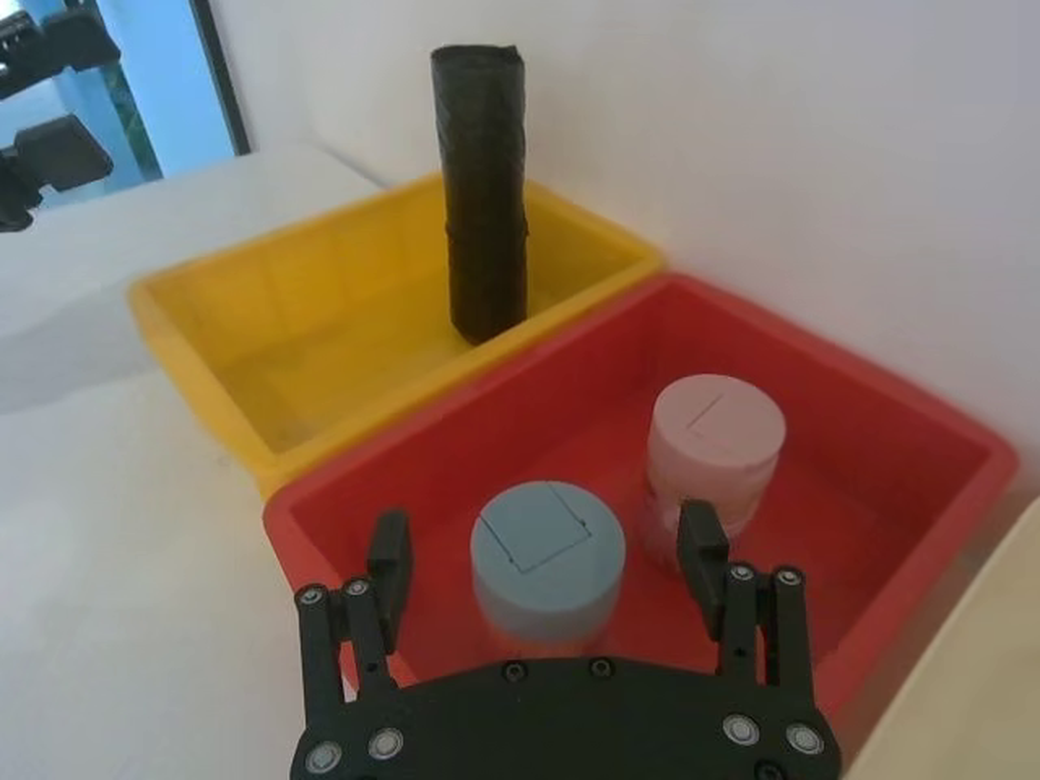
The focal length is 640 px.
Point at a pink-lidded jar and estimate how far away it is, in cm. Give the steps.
Position in the image: (715, 441)
Edges: (647, 464), (775, 464)
Apparent size = 775 - 647 = 128 px
Physical size ~ 4.7 cm
Distance = focal length * physical size / apparent size = 640 * 4.7 / 128 = 23.5 cm
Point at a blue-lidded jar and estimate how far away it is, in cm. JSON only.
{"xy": [548, 558], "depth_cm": 19.8}
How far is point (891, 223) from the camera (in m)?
0.254
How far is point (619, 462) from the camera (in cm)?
32.4
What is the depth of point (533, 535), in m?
0.204
